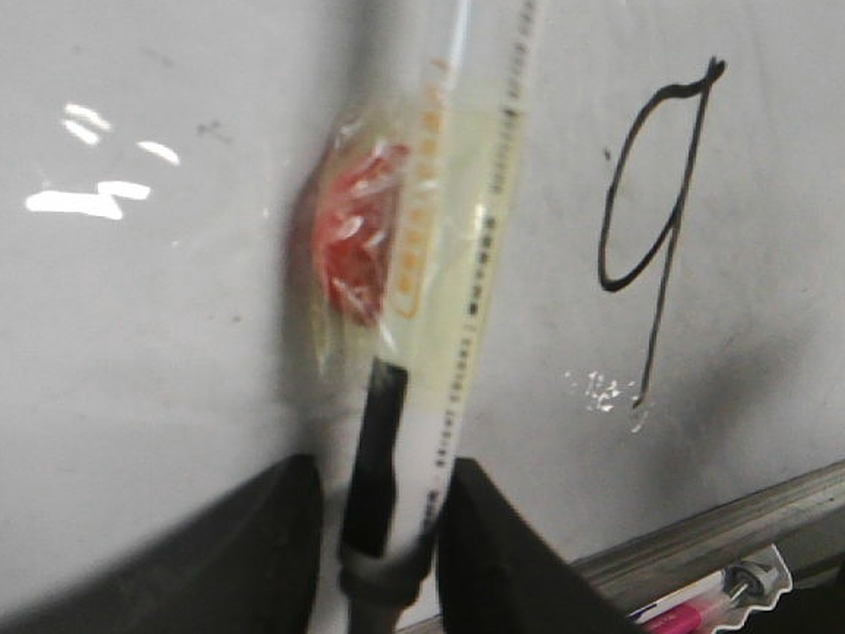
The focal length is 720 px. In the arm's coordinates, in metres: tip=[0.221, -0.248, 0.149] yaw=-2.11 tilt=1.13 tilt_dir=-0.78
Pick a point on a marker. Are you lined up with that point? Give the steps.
Marker: pixel (465, 136)
Going straight down, the gripper lands at: (378, 508)
Offset right in the image ≈ -0.013 m, ignoring height (the point only appears right of the landing spot because of the viewpoint)
Offset up in the image ≈ 0.032 m
Image right, in the arm's axes = (cos(yaw), sin(yaw)) = (cos(-2.11), sin(-2.11)) = (-0.513, -0.858)
Image up, in the arm's axes = (-sin(yaw), cos(yaw)) = (0.858, -0.513)
Move = offset right · image right + offset up · image up = -0.013 · (-0.513, -0.858) + 0.032 · (0.858, -0.513) = (0.034, -0.005) m
New position = tip + move = (0.221, -0.248) + (0.034, -0.005) = (0.255, -0.253) m
Distance to move = √(0.034² + (-0.005)²) = 0.034 m
Lined up (within 0.02 m)? 0.034 ≥ 0.02, so no
